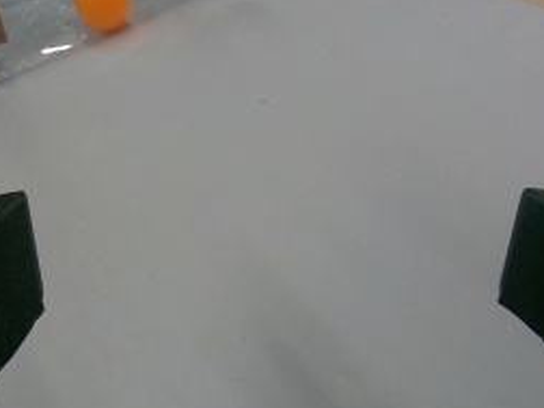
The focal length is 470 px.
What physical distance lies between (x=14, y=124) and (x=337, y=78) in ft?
0.674

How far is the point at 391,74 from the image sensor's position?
299 mm

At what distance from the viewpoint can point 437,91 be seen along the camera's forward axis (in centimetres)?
28.5

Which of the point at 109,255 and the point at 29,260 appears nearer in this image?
the point at 29,260

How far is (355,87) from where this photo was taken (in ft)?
0.960

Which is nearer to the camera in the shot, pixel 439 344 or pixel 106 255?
pixel 439 344

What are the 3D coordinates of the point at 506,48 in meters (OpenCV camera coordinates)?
(0.148, -0.098, 0.311)

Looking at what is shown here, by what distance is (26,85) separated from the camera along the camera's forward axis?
1.025 ft

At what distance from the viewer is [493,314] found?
0.190m

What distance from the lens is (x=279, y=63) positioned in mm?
313

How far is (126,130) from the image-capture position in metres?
0.275

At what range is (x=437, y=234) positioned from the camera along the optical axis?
0.217 m

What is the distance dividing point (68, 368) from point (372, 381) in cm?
11.8

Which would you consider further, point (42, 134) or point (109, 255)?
point (42, 134)

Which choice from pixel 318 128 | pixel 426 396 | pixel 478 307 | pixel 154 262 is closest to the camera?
pixel 426 396

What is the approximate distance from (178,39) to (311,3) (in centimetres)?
10.7

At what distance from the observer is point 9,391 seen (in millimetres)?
173

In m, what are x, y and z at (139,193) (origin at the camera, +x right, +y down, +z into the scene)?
(-0.070, -0.006, 0.241)

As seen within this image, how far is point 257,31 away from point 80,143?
0.504 feet

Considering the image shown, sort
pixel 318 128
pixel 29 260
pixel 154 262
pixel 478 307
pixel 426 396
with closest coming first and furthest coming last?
pixel 29 260, pixel 426 396, pixel 478 307, pixel 154 262, pixel 318 128

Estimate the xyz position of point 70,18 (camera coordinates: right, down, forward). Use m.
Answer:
(-0.163, -0.150, 0.369)

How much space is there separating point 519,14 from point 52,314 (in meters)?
0.347

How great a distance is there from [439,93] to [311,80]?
0.075 m
